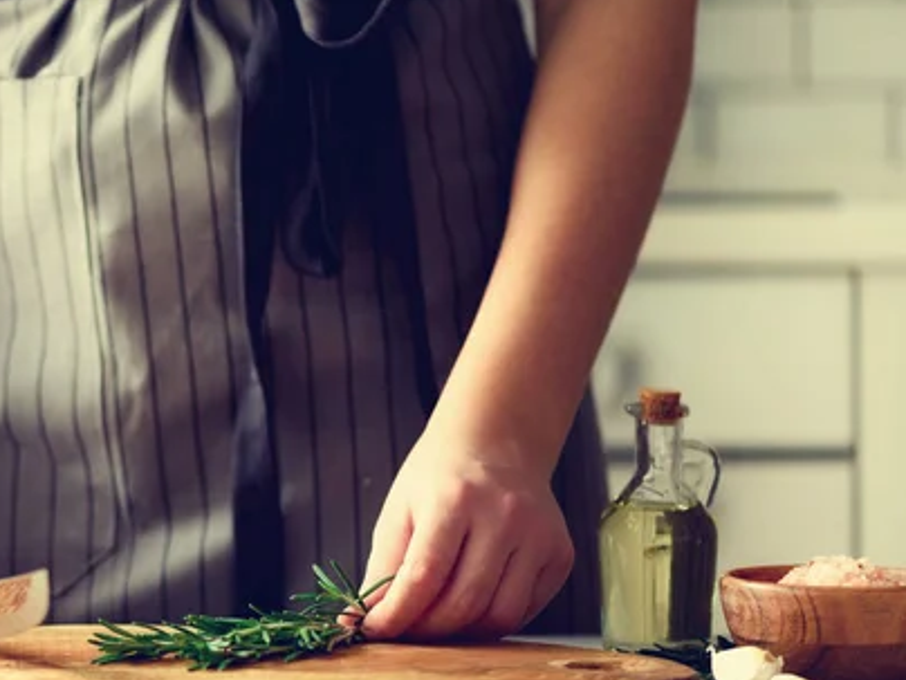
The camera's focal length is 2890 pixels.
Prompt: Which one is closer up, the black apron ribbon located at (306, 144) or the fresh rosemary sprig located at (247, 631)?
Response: It looks like the fresh rosemary sprig is nearer.

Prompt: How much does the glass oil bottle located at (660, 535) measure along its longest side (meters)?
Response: I make the glass oil bottle located at (660, 535) about 0.12 m.

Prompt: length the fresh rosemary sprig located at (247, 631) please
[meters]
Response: About 0.14 m, I think.

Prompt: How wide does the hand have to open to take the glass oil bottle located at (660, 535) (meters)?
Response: Around 0.06 m, I'd say.

